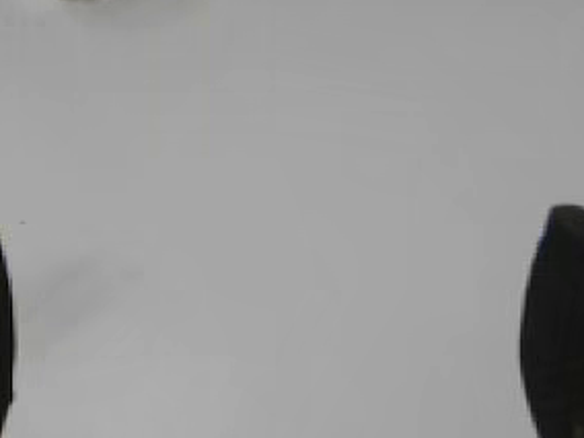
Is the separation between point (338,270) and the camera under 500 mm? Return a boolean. true
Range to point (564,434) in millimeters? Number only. 115
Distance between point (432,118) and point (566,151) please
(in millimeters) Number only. 52
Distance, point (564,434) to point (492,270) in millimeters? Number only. 250
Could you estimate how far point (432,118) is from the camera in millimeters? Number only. 395
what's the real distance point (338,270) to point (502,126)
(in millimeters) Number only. 86
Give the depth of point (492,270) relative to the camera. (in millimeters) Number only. 361
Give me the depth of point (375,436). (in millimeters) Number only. 340
